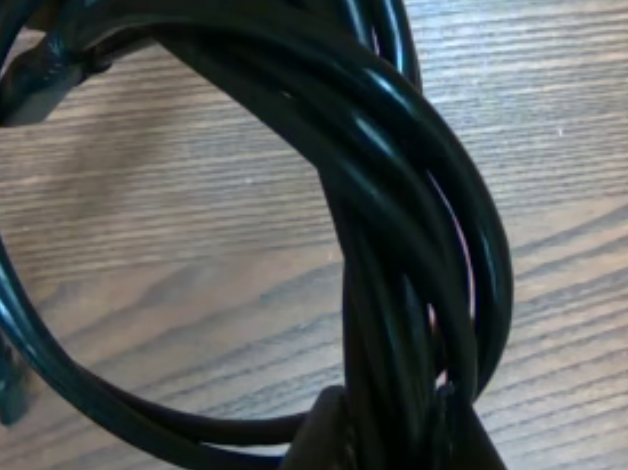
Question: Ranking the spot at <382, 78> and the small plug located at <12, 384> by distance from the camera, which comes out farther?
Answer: The small plug located at <12, 384>

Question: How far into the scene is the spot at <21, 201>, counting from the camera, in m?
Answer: ~0.288 m

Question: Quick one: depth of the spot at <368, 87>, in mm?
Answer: ~81 mm

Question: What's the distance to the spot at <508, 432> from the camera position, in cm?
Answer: ~29.4 cm

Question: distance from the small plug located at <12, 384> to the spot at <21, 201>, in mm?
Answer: ~68 mm

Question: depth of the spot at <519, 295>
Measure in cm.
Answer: ~28.7 cm

